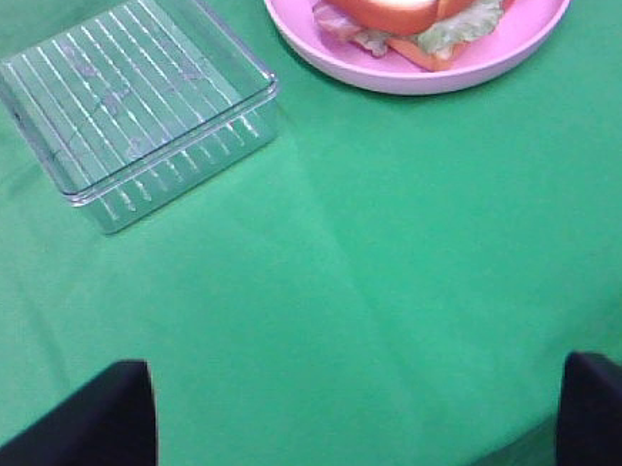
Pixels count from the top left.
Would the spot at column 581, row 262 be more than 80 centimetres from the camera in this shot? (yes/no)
No.
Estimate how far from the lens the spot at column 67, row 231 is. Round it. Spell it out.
Forty-two centimetres.
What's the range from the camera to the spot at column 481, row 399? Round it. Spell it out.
Thirty-five centimetres.
